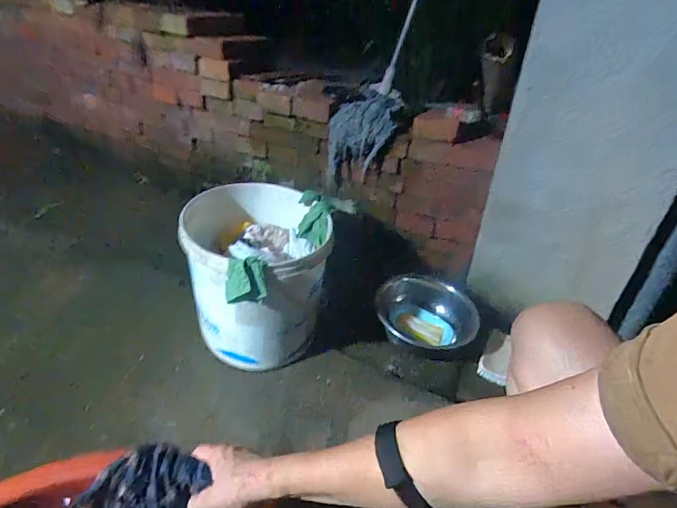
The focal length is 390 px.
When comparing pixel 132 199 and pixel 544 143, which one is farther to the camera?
pixel 132 199

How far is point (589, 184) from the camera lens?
73.1 centimetres

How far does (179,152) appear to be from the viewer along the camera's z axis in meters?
1.173

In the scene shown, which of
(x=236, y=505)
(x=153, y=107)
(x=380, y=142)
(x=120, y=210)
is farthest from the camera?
(x=120, y=210)

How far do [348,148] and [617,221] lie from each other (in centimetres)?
55.7

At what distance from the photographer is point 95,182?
129.1cm

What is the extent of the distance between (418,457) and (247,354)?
1.433 feet

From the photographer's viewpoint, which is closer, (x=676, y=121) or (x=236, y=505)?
(x=236, y=505)

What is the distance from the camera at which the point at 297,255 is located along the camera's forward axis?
784mm

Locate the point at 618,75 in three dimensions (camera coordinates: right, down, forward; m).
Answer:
(0.448, -0.285, 0.627)

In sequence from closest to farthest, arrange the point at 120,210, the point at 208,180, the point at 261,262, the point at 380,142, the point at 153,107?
the point at 261,262 < the point at 380,142 < the point at 153,107 < the point at 208,180 < the point at 120,210

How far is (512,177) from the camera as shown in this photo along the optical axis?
0.781 metres

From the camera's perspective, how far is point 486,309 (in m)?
0.924

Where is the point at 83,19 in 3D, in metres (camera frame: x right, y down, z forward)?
(-0.676, -0.619, 1.038)

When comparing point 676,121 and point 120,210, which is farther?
point 120,210

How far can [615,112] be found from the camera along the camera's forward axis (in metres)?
0.659

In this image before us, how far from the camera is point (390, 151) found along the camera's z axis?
2.893 feet

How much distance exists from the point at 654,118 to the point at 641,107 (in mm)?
28

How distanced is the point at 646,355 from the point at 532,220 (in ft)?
1.983

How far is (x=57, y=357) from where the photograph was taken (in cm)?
73.1

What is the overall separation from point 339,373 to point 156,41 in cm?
96.3

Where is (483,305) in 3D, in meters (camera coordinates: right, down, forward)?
(0.342, 0.121, 0.924)

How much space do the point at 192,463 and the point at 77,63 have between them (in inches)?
46.88
